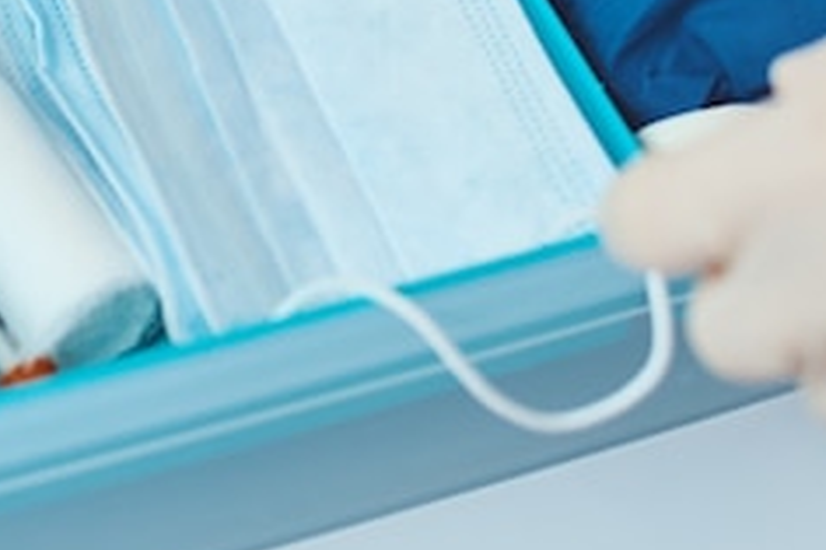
Along the camera's viewing axis, the mask ear loop near x=519, y=408 is 71.3 cm out.
